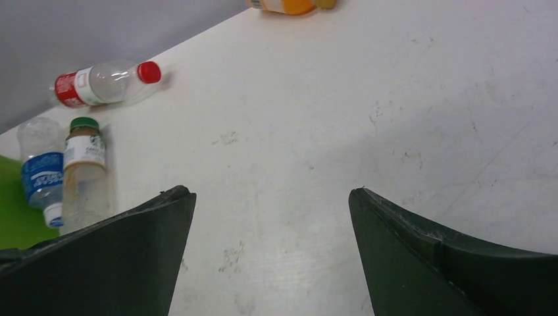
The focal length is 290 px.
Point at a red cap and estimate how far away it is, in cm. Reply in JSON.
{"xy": [148, 68], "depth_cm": 41.4}
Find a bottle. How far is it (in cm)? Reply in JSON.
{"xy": [39, 131], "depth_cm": 47.4}
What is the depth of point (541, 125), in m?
0.229
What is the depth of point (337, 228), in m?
0.269
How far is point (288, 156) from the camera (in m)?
0.316
